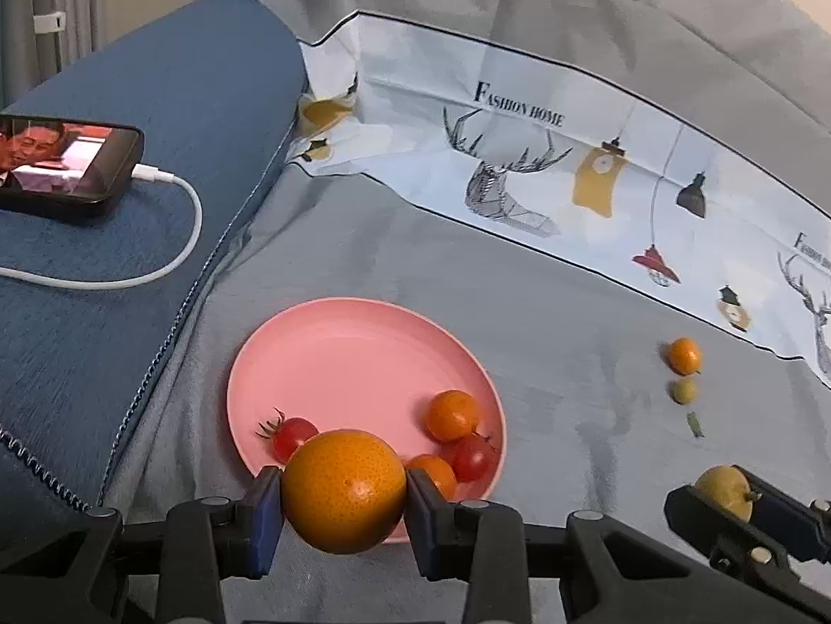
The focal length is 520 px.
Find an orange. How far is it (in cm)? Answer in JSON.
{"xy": [343, 484], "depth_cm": 13.1}
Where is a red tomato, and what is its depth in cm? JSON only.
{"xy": [472, 455], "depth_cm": 34.0}
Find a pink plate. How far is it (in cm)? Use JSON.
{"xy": [339, 363], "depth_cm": 39.2}
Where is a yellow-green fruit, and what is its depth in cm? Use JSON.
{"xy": [721, 484], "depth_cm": 14.8}
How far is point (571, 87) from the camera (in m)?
0.56
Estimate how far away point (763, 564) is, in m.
0.11
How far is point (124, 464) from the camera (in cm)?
28.4
